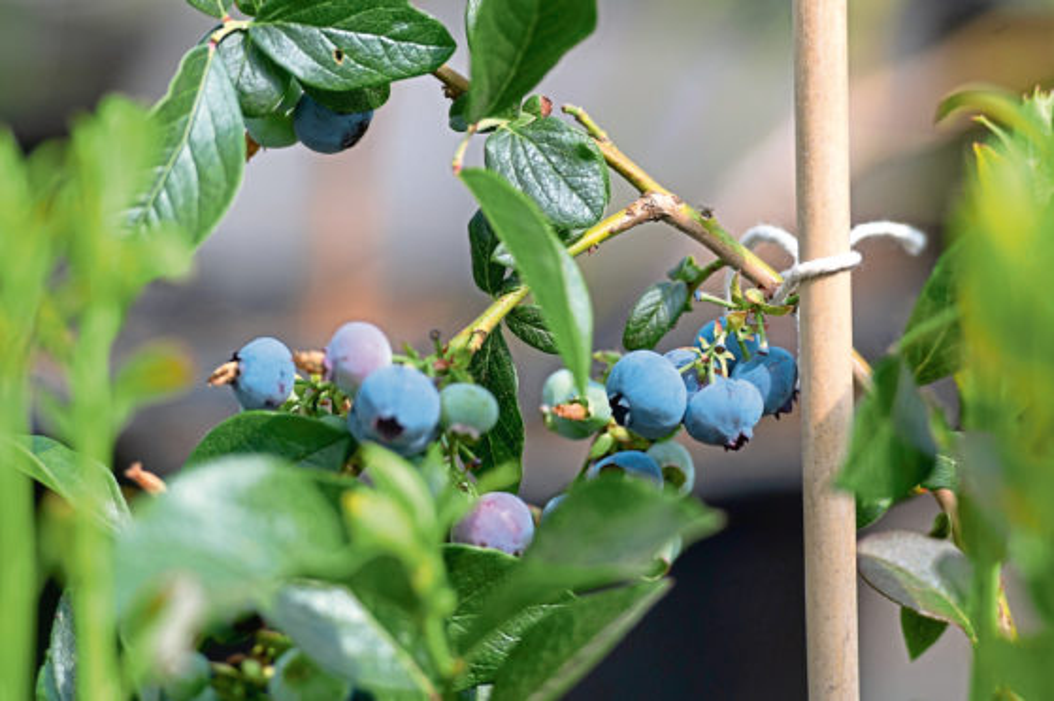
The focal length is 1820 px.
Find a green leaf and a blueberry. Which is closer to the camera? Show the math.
Green leaf: pixel (230, 534), depth: about 25.1 cm
Blueberry: pixel (396, 409), depth: about 32.1 cm
Depths: 25.1 < 32.1
Closer: green leaf
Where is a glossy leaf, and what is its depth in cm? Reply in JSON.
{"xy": [540, 266], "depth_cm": 29.2}
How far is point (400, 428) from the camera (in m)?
0.322
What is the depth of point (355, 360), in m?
0.346
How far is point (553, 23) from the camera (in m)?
0.315
